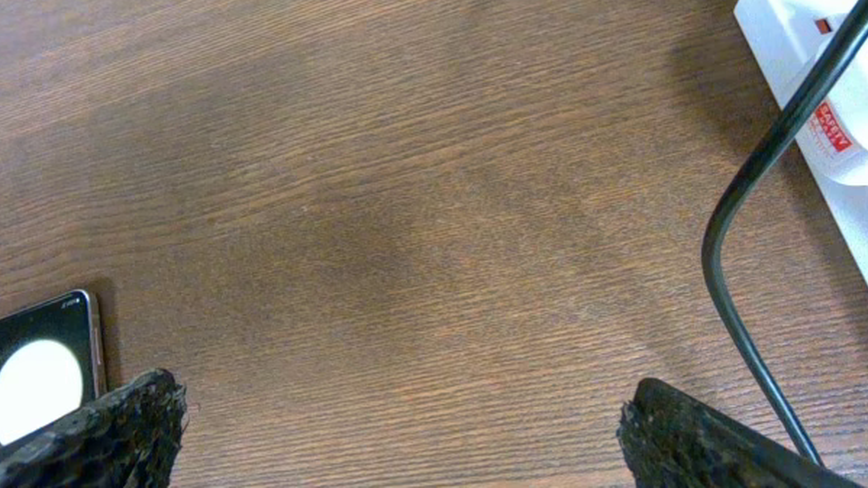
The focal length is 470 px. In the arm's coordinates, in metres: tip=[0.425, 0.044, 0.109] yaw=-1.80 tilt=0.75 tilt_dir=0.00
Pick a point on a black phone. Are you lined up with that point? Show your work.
Black phone: pixel (41, 349)
Going straight down, the gripper lands at: (464, 383)
Gap right in the picture ≈ -0.220 m
Gap up in the picture ≈ 0.012 m
Picture right, in the arm's axes = (cos(yaw), sin(yaw)) = (cos(-1.80), sin(-1.80)) = (-0.227, -0.974)
Picture up, in the arm's axes = (-sin(yaw), cos(yaw)) = (0.974, -0.227)
Move = gap right × picture right + gap up × picture up = -0.220 × (-0.227, -0.974) + 0.012 × (0.974, -0.227) = (0.062, 0.212) m
Goal = tip + move = (0.425, 0.044) + (0.062, 0.212) = (0.487, 0.256) m
Length of the move = √(0.062² + 0.212²) = 0.221 m
Lined up (within 0.02 m)? 0.221 ≥ 0.02, so no
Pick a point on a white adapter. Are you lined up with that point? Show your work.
White adapter: pixel (797, 0)
Going straight down, the gripper lands at: (464, 383)
Gap right in the picture ≈ 0.144 m
Gap up in the picture ≈ 0.153 m
Picture right, in the arm's axes = (cos(yaw), sin(yaw)) = (cos(-1.80), sin(-1.80)) = (-0.227, -0.974)
Picture up, in the arm's axes = (-sin(yaw), cos(yaw)) = (0.974, -0.227)
Move = gap right × picture right + gap up × picture up = 0.144 × (-0.227, -0.974) + 0.153 × (0.974, -0.227) = (0.116, -0.175) m
Goal = tip + move = (0.425, 0.044) + (0.116, -0.175) = (0.541, -0.131) m
Length of the move = √(0.116² + (-0.175)²) = 0.210 m
Lined up (within 0.02 m)? 0.210 ≥ 0.02, so no
